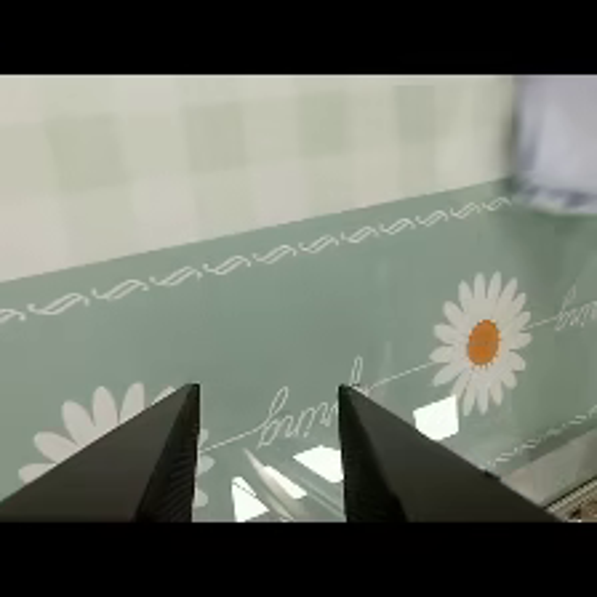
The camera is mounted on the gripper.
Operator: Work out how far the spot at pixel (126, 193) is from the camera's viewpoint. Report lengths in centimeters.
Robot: Around 36.2 centimeters.
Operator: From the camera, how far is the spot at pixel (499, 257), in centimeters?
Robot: Around 53.1 centimeters.
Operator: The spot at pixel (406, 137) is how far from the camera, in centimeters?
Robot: Around 46.0 centimeters.
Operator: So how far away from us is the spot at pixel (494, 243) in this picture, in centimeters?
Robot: Around 52.5 centimeters.
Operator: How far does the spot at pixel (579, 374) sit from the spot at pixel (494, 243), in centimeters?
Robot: Around 18.3 centimeters.
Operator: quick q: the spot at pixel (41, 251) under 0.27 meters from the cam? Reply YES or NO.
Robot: NO.
